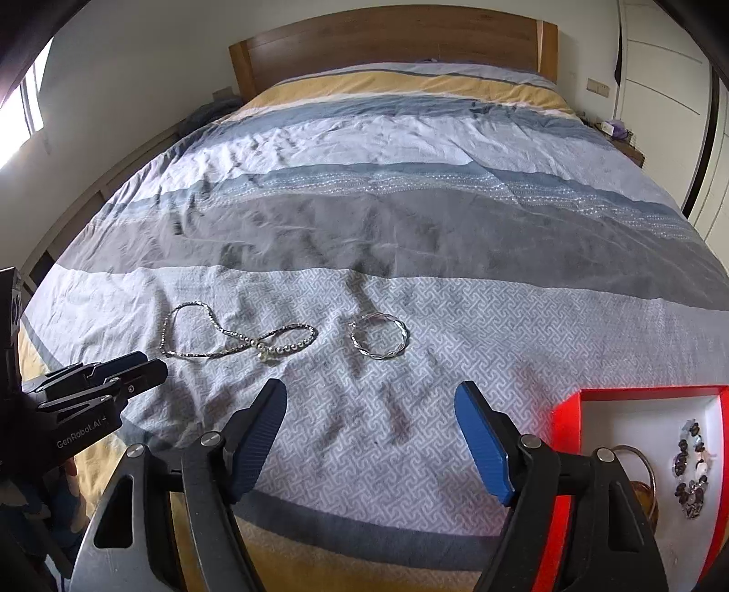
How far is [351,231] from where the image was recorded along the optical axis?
277 mm

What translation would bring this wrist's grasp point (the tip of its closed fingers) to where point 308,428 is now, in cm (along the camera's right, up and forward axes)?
(-4.1, -3.9, 3.6)

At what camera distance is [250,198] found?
0.36 meters

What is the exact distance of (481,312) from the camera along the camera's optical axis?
0.20 m

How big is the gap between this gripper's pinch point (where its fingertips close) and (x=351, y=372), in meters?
0.06

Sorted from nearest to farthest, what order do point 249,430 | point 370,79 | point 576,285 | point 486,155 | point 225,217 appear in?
point 249,430, point 576,285, point 225,217, point 486,155, point 370,79

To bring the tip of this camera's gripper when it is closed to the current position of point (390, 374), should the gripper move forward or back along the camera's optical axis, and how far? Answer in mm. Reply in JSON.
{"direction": "forward", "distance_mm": 51}

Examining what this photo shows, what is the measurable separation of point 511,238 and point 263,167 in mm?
443

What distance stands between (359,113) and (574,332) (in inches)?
29.50

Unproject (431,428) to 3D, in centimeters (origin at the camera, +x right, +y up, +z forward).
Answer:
(3.6, -7.1, 15.5)

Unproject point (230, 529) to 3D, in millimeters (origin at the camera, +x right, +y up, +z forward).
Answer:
(-30, -47, 40)

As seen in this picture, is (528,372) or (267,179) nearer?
(528,372)

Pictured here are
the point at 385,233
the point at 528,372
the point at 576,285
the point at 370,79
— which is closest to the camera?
the point at 528,372

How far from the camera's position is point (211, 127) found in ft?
3.05

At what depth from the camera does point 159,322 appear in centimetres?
22.8

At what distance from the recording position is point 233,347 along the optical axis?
208mm

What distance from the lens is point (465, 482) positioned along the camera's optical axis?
0.13 m

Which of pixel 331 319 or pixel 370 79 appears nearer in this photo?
pixel 331 319

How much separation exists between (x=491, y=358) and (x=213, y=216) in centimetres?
39.7

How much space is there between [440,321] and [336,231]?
0.15 metres

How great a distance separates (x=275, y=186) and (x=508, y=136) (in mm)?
478

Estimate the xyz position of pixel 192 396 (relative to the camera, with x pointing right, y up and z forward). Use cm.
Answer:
(-14.0, -6.8, 18.1)

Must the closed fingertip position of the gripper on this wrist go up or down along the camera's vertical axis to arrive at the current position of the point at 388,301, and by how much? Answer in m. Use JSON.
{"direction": "up", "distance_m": 0.043}

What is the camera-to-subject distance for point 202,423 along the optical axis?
0.17 meters

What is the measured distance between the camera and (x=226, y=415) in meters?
0.17

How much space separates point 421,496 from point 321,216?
0.28 meters

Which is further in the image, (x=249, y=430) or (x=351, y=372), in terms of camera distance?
(x=351, y=372)
